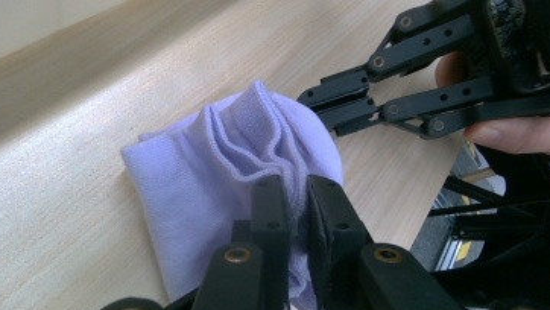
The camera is 146 mm above the table.
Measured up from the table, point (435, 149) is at 0 mm.
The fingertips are 54 mm off the table.
